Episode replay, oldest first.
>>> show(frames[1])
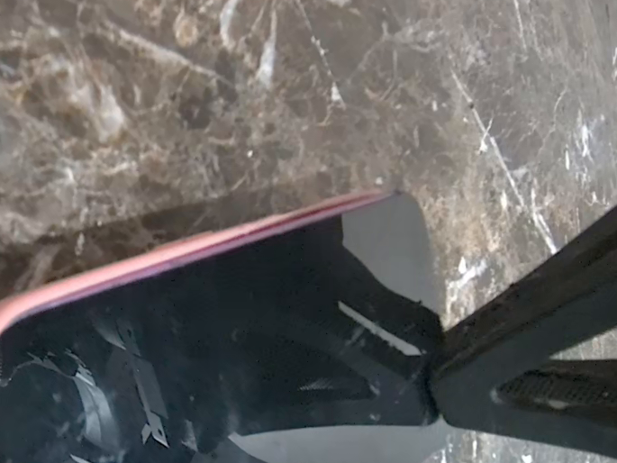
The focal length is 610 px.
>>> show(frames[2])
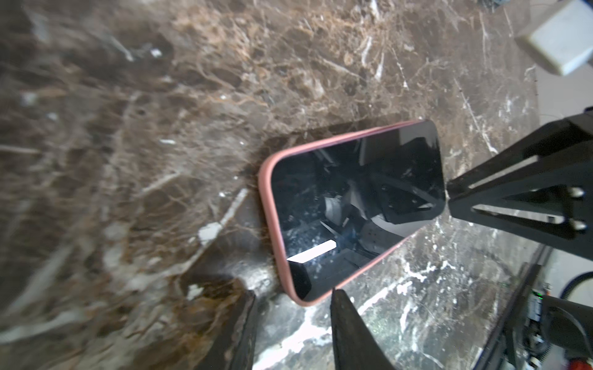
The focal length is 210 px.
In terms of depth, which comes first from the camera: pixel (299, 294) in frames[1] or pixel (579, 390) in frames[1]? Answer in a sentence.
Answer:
Pixel (299, 294) in frames[1] is closest.
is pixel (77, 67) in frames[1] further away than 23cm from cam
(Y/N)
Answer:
N
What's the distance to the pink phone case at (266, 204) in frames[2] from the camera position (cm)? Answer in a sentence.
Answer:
The pink phone case at (266, 204) in frames[2] sits about 9.4cm away.
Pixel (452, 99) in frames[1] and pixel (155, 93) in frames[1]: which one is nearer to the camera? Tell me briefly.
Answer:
Looks like pixel (155, 93) in frames[1].
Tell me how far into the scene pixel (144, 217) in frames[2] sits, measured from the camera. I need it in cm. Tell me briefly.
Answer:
Looks like 7.8cm.
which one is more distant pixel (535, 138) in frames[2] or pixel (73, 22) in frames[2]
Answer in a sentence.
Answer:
The more distant is pixel (535, 138) in frames[2].
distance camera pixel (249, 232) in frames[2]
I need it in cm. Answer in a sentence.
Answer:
Its depth is about 9.9cm.
